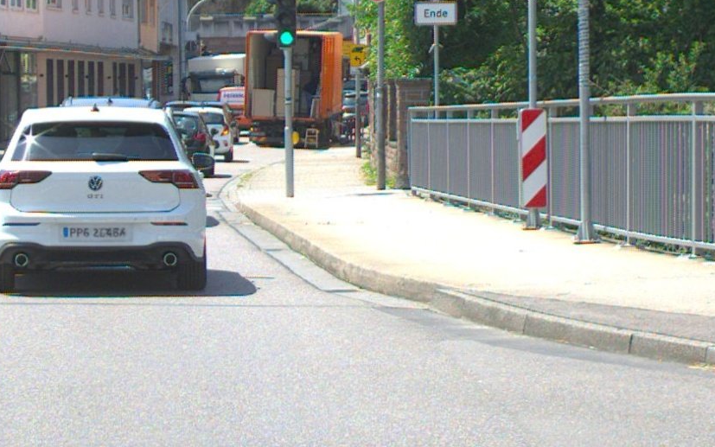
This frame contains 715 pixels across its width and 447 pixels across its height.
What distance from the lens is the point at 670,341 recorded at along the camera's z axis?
56.3ft

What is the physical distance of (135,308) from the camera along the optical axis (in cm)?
2108

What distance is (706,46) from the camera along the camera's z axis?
4635cm

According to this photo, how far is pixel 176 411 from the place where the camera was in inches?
569

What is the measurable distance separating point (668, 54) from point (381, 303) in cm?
2595

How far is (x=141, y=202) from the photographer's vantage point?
22.3 metres

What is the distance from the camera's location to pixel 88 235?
2204cm

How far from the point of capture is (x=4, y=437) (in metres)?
13.4

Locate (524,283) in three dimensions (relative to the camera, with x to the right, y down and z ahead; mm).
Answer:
(1192, 425, 21227)

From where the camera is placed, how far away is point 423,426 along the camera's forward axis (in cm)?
1379

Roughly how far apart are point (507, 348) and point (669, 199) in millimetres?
7796

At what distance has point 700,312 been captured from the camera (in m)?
18.5

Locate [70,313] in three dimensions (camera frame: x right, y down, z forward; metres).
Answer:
(-1.99, 0.62, 20.52)

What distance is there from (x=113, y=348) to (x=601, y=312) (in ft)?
10.5

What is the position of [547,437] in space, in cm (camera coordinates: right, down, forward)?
(85, 95, 1333)

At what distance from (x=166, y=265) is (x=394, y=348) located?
5311 mm
